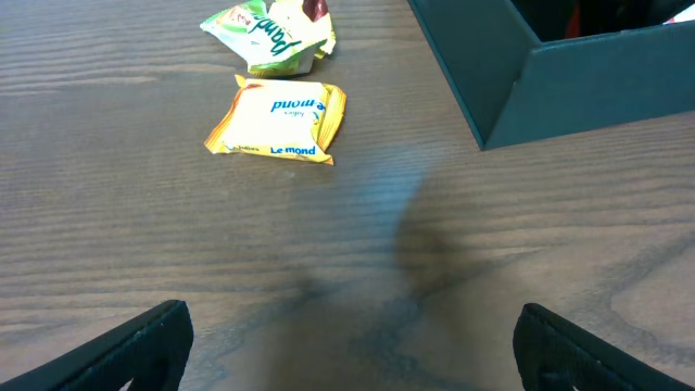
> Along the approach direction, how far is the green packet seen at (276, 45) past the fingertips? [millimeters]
186 mm.
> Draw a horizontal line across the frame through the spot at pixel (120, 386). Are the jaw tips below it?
No.
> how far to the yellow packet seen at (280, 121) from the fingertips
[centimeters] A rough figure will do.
15 cm.
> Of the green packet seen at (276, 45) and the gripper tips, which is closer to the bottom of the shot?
The gripper tips.
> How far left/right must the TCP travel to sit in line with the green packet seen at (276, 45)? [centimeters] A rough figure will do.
Left 5 cm.
